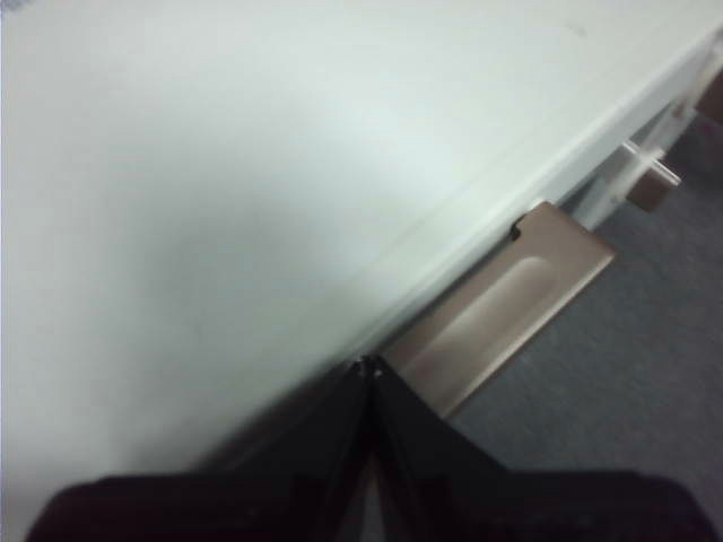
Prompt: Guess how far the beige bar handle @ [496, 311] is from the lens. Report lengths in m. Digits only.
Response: 0.131

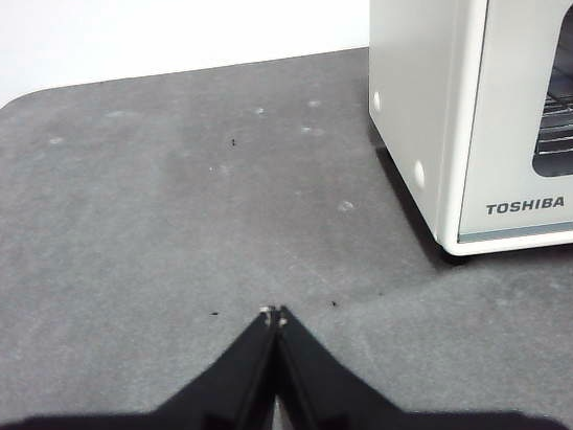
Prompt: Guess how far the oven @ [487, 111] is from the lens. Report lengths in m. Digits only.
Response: 0.219

